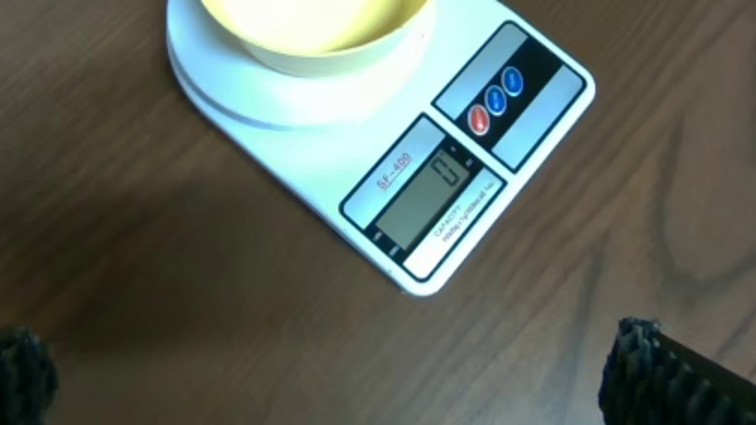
Which way must you shift to be aligned with the scale located at 407,143: left or right?
=> With the gripper as reference, the scale located at 407,143 sits to the right.
Along the approach direction, how far must the gripper still advance to reach the scale located at 407,143? A rough figure will do.
=> The approach-axis offset between the TCP and the scale located at 407,143 is 20 centimetres.
